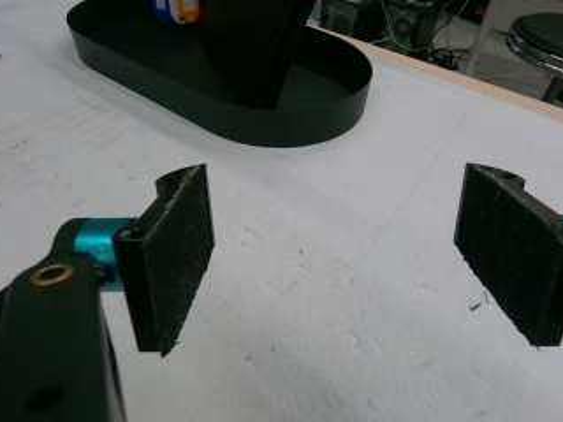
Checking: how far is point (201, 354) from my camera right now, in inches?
6.5 inches.
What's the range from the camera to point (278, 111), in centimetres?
25.3 centimetres.
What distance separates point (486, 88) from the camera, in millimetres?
375 millimetres.
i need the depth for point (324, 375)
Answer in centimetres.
16.1 centimetres.
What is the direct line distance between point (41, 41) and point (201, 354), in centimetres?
36.8 centimetres.
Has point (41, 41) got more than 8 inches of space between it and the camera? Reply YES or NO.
YES.
